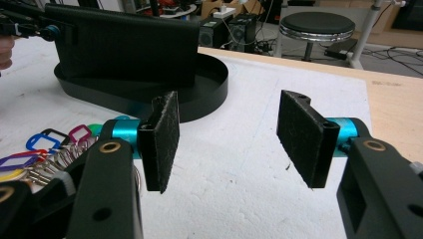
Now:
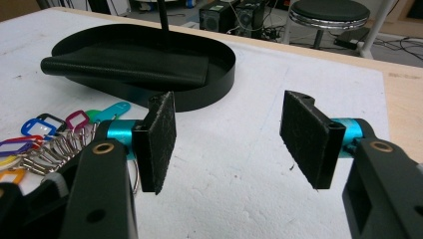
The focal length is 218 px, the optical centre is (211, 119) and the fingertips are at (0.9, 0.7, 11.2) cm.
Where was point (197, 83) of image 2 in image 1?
[192, 95]
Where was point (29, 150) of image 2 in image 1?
[35, 163]
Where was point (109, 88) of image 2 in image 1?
[109, 102]
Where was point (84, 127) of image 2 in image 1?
[86, 141]
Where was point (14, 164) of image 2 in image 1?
[21, 177]
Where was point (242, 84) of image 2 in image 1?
[235, 95]
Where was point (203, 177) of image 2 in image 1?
[200, 183]
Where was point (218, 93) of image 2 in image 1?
[213, 104]
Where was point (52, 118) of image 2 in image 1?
[56, 132]
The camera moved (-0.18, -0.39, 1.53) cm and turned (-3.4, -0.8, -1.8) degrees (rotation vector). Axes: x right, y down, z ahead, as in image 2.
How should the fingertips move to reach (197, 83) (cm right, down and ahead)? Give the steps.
Same point in image 1: (192, 95)
Lens distortion: small
With the camera's turn undone = (192, 95) rotated by (3.4, 0.8, 1.8) degrees = (196, 81)
Parallax in y = 81 - 83 = -2 px, too small to triangulate
Depth by eye: about 24.6 cm
Right of the camera = (x - centre x) * depth / focal length = (197 - 211) * 24.6 / 218 = -1.6 cm
Down from the camera = (y - centre y) * depth / focal length = (83 - 119) * 24.6 / 218 = -4.1 cm
Offset = (right, down, depth) - fingertips = (-1.6, -4.1, 24.6) - (0.9, 0.7, 11.2) = (-2.5, -4.8, 13.4) cm
Between the fingers? no
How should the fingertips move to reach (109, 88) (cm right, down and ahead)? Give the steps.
Same point in image 1: (109, 102)
Lens distortion: small
With the camera's turn undone = (109, 102) rotated by (3.4, 0.8, 1.8) degrees = (113, 86)
Parallax in x = 113 - 109 = 4 px, too small to triangulate
Depth by eye: about 27.6 cm
Right of the camera = (x - centre x) * depth / focal length = (109 - 211) * 27.6 / 218 = -12.9 cm
Down from the camera = (y - centre y) * depth / focal length = (88 - 119) * 27.6 / 218 = -3.9 cm
Offset = (right, down, depth) - fingertips = (-12.9, -3.9, 27.6) - (0.9, 0.7, 11.2) = (-13.8, -4.6, 16.4) cm
Between the fingers? no
